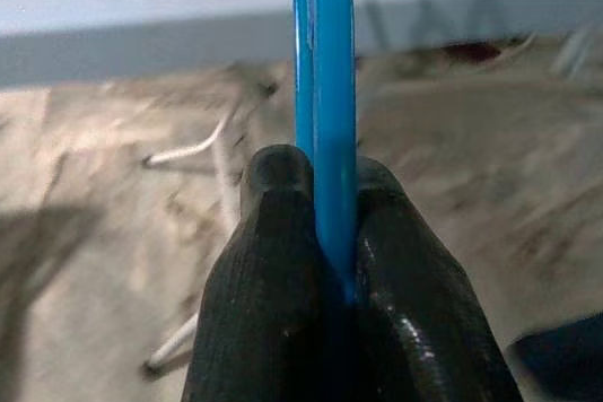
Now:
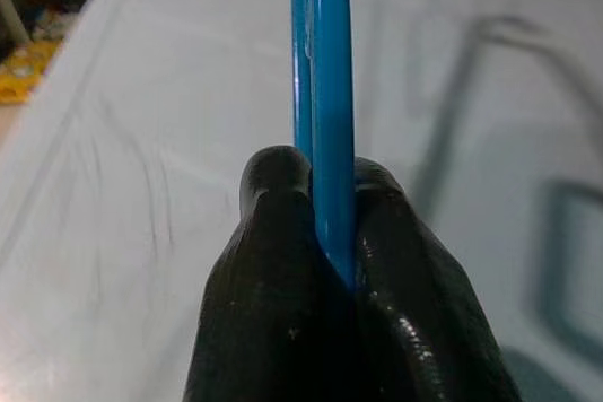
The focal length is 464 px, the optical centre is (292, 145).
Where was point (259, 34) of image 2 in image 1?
out of view
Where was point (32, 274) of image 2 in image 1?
out of view
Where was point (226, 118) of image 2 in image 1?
out of view
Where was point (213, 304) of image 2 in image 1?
on the gripper
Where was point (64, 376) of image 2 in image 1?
out of view
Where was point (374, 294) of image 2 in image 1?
on the gripper
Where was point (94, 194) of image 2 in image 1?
out of view
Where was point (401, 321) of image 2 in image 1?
on the gripper
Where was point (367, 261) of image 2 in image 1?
on the gripper
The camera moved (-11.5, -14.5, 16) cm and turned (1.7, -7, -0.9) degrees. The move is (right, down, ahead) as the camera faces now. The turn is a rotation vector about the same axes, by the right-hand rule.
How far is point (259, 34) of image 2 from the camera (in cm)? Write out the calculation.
In image 1: out of view, so can't triangulate
Depth by eye ≈ 31.4 cm
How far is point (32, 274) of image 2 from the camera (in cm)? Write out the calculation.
In image 1: out of view, so can't triangulate
Depth by eye ≈ 16.8 cm
